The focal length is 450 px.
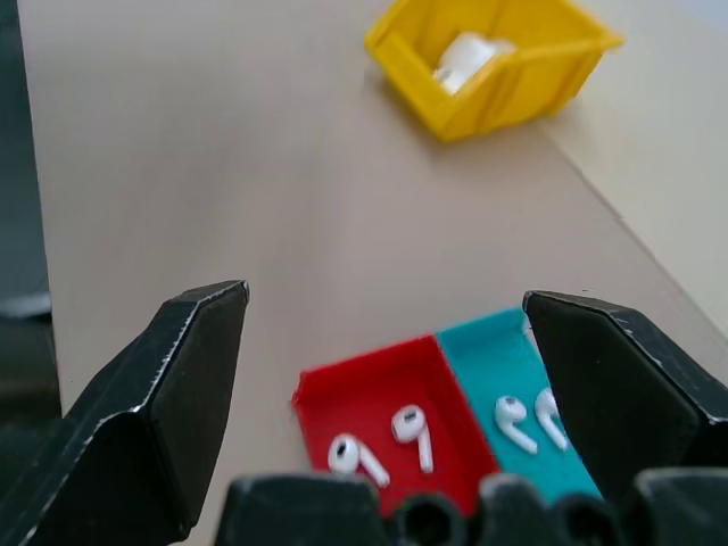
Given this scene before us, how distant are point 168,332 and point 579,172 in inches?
14.98

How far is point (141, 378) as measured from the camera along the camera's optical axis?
60 mm

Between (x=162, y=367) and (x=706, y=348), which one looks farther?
(x=706, y=348)

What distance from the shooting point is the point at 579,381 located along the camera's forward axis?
81 millimetres

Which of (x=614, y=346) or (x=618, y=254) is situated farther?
(x=618, y=254)

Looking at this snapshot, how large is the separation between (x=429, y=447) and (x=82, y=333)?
18.7 cm

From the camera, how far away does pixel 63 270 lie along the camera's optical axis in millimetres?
252

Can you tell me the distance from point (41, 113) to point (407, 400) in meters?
0.323

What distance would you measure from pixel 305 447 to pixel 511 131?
0.309 meters

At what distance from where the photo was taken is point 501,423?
0.236 m

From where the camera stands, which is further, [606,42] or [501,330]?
[606,42]

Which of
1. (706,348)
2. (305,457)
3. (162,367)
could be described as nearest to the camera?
(162,367)

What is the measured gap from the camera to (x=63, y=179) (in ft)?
0.947

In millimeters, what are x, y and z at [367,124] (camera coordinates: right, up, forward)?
(8, 119, 362)

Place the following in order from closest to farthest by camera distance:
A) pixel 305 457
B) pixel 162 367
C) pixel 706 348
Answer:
pixel 162 367, pixel 305 457, pixel 706 348

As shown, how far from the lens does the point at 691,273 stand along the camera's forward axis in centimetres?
32.3

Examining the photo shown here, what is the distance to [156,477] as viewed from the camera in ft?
0.202

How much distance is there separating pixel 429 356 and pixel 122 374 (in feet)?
0.628

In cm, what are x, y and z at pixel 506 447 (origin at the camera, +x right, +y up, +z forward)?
(7.7, -9.1, 23.2)

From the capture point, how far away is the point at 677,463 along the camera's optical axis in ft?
0.198

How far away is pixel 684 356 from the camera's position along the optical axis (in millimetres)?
66

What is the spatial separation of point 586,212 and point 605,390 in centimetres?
31.0

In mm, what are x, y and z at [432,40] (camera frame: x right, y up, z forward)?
(67, 205, 395)
